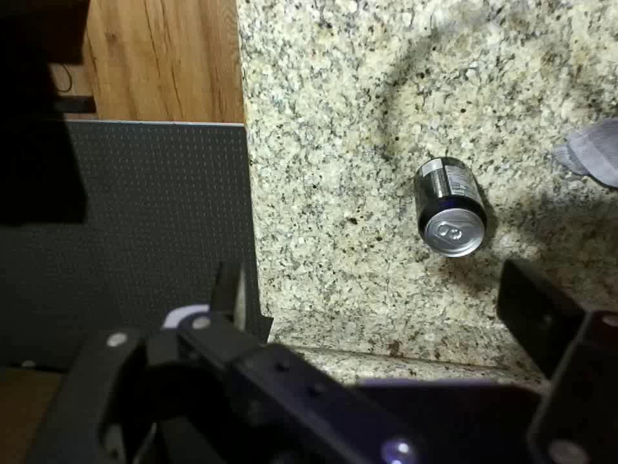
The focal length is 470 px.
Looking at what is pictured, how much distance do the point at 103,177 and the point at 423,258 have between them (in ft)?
4.47

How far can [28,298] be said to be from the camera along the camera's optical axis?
2026 millimetres

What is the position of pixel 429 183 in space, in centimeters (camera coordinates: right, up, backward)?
(12.5, 5.0, -49.6)

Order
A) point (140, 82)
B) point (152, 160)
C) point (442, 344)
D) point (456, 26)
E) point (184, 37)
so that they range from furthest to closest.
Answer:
point (152, 160)
point (140, 82)
point (184, 37)
point (442, 344)
point (456, 26)

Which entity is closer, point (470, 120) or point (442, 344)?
point (470, 120)

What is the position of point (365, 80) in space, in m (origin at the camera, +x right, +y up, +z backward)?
(0.060, 0.164, -0.515)

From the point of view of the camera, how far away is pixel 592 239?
0.57 m

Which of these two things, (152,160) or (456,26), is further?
(152,160)

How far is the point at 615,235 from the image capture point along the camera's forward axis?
1.866 feet

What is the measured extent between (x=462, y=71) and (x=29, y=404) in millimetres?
2185

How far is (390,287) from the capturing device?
2.137ft

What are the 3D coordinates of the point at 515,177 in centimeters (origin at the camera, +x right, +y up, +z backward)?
(23.4, 6.2, -54.9)

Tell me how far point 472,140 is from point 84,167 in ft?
4.82

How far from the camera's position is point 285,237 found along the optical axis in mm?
633

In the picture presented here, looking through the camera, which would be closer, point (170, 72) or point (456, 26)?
point (456, 26)

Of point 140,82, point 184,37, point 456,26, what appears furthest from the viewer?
point 140,82

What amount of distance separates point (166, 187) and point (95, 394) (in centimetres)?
161.8

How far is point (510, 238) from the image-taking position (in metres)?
0.59

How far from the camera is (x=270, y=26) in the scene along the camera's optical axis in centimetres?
49.9

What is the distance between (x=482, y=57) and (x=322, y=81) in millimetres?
164

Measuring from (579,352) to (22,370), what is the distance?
2536 millimetres

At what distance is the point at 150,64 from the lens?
141.0 cm

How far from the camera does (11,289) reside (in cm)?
201.2
